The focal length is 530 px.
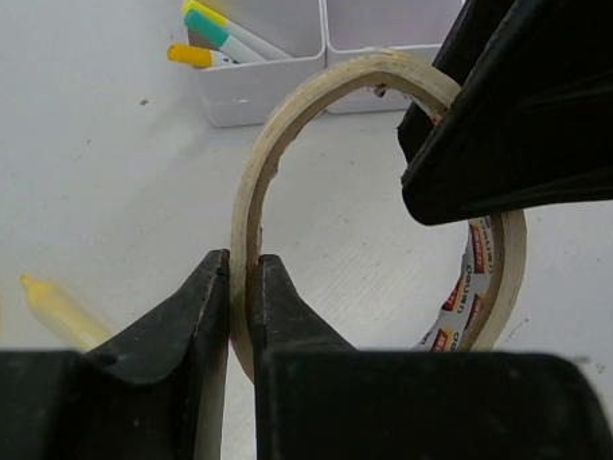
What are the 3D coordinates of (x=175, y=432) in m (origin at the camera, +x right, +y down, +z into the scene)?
(-0.018, 0.027, 0.071)

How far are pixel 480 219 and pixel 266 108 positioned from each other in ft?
0.92

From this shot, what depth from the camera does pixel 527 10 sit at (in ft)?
0.32

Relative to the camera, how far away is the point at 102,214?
1.266ft

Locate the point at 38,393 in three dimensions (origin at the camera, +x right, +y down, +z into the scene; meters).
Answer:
(-0.019, 0.012, 0.036)

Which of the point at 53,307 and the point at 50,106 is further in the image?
the point at 50,106

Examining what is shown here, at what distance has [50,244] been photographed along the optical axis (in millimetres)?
376

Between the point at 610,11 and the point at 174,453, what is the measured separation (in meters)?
0.10

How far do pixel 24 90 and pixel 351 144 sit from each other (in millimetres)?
288

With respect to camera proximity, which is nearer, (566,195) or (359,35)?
(566,195)

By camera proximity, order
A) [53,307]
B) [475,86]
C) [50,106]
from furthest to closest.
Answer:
[50,106], [53,307], [475,86]

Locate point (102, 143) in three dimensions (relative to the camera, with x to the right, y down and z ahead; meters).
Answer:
(-0.165, -0.070, 0.413)

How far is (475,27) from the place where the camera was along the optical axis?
0.13 meters

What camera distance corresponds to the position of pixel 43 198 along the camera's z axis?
15.45 inches

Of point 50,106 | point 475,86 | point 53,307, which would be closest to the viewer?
point 475,86

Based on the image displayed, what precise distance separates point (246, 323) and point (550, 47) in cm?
9.2

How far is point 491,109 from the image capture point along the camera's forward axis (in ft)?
0.36

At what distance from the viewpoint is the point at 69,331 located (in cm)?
33.8

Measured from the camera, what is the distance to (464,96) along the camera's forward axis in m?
0.11

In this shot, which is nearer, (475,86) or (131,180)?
(475,86)

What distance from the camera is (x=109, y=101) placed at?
0.43 metres

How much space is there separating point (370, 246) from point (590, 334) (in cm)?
14.6

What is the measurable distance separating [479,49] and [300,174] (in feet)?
0.88
